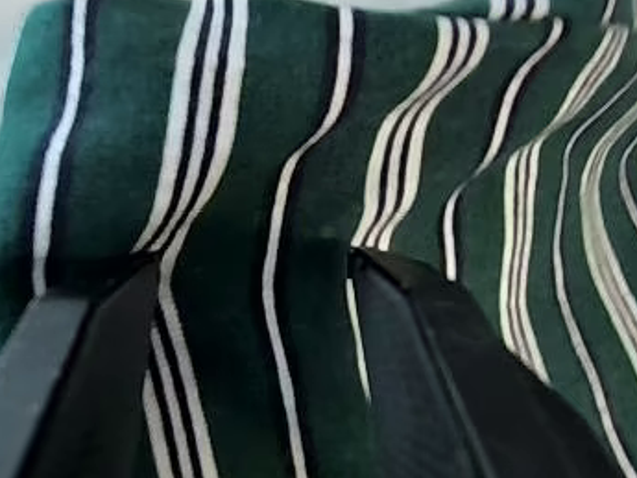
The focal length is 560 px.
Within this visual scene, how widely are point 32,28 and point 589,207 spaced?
5.67 inches

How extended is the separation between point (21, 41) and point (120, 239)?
38 mm

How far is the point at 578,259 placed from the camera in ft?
0.514

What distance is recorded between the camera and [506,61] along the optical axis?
5.17 inches

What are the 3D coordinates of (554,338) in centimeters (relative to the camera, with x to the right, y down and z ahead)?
(5.9, 2.5, 14.9)

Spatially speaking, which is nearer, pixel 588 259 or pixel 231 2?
pixel 231 2

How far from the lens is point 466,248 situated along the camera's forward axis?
13.3cm

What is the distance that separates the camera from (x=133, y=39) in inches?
3.53

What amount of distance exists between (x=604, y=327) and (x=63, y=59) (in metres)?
0.147

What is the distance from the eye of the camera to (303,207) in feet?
0.347

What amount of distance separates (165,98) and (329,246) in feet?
0.136

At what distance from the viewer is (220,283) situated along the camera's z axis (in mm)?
99

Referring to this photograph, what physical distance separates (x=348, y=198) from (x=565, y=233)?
0.237ft

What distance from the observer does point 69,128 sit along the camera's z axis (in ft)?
0.279

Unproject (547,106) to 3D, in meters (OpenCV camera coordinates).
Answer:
(0.058, -0.034, 0.145)

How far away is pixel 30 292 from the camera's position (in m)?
0.082

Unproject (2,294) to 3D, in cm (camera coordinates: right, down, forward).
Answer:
(-4.8, 0.8, 8.2)

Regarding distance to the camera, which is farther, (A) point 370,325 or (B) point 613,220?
(B) point 613,220

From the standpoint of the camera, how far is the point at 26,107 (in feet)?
0.283

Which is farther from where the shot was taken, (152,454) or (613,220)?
(613,220)
